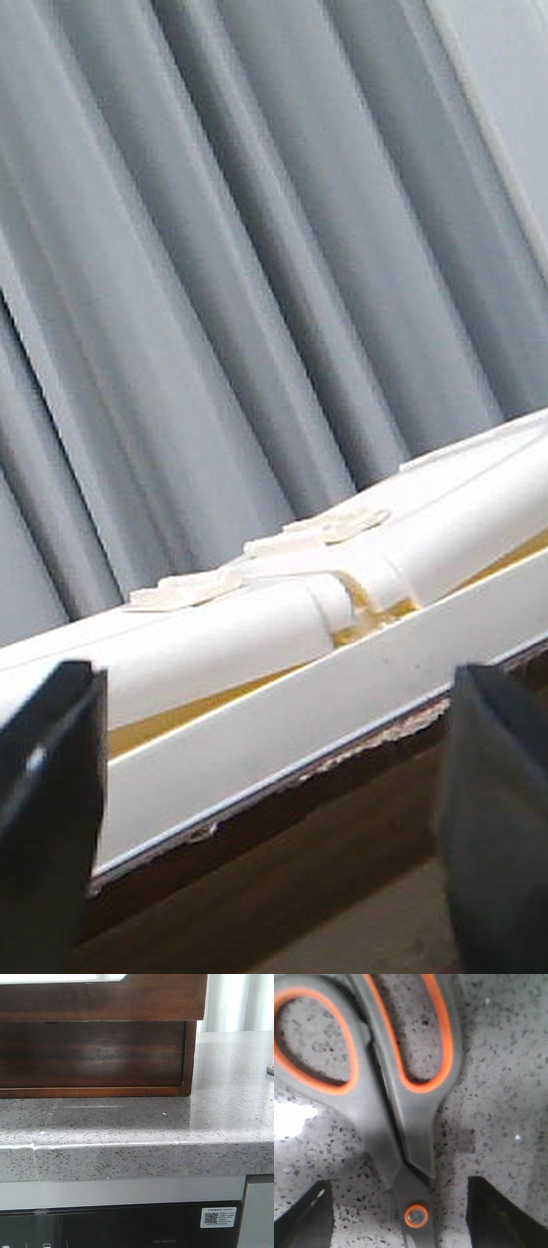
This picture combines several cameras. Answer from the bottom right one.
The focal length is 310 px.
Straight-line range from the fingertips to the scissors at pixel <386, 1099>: 0.04 metres.
